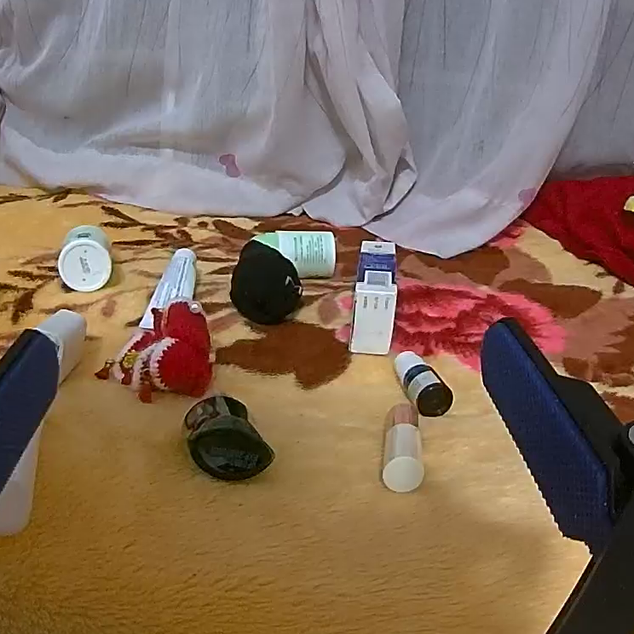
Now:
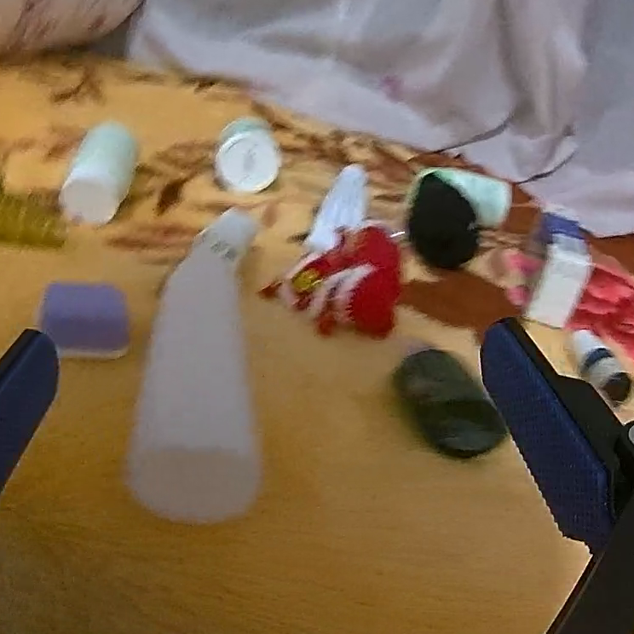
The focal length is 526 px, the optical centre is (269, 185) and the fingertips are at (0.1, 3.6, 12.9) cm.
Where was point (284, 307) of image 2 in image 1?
[115, 384]
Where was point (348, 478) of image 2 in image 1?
[139, 509]
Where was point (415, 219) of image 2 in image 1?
[234, 286]
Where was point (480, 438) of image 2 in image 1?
[244, 461]
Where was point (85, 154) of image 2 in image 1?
out of view
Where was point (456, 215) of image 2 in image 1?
[273, 273]
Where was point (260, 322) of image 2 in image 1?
[87, 399]
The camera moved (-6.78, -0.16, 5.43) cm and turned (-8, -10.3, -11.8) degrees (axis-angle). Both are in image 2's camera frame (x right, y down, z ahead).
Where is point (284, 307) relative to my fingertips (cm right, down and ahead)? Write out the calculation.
Same point in image 1: (115, 384)
Lens distortion: too large to triangulate
Estimated depth ≈ 27.6 cm
Right of the camera = (x - centre x) · depth / focal length = (284 - 269) · 27.6 / 526 = 0.8 cm
Down from the camera = (y - centre y) · depth / focal length = (307 - 185) · 27.6 / 526 = 6.4 cm
From the fingertips = (right, down, depth) - fingertips = (0.8, 6.4, 27.6) - (0.1, 3.6, 12.9) = (0.7, 2.8, 14.7) cm
Would the fingertips close on that exact spot? no
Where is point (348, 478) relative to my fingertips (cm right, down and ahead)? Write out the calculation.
Same point in image 1: (139, 509)
Lens distortion: too large to triangulate
Estimated depth ≈ 14.0 cm
Right of the camera ≈ 2.4 cm
Down from the camera ≈ 8.9 cm
From the fingertips = (right, down, depth) - fingertips = (2.4, 8.9, 14.0) - (0.1, 3.6, 12.9) = (2.3, 5.3, 1.1) cm
Would the fingertips close on that exact spot? no
